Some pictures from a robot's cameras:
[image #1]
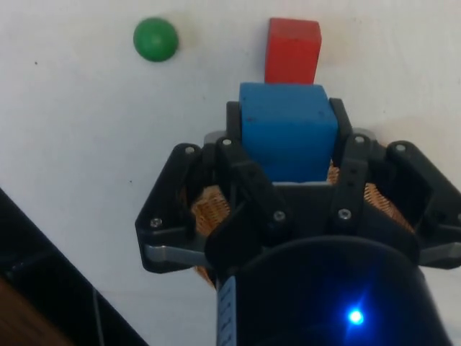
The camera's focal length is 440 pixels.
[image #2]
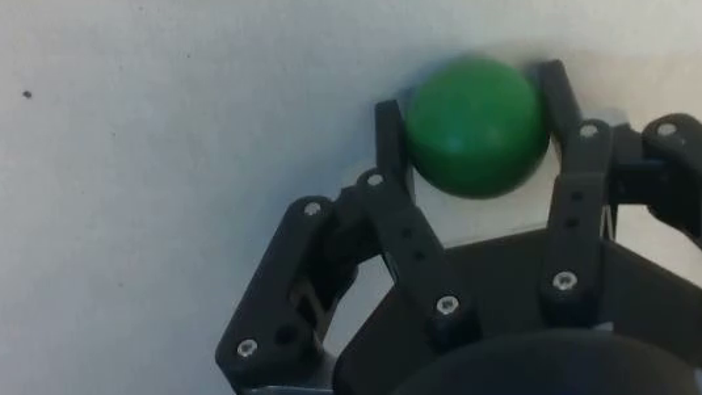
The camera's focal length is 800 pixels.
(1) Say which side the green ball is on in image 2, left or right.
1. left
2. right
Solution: 2. right
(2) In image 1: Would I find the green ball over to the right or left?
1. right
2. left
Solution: 2. left
